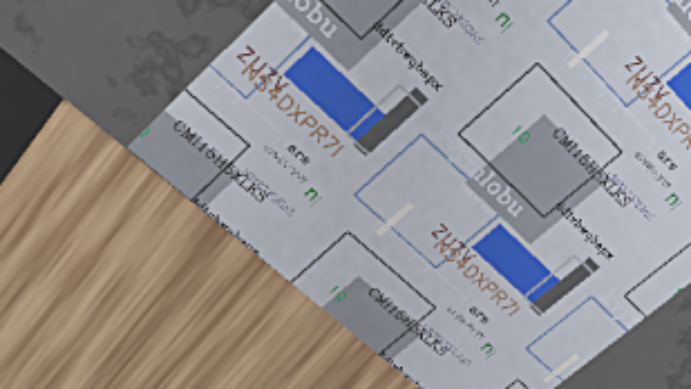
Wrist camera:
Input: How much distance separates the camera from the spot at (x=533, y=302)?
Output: 0.365 m, roughly.
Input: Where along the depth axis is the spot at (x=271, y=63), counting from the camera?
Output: Approximately 0.330 m.
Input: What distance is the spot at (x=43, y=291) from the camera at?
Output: Maybe 0.388 m.
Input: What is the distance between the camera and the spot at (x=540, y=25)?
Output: Approximately 0.311 m.
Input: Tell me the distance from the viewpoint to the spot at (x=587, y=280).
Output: Its depth is about 0.357 m.
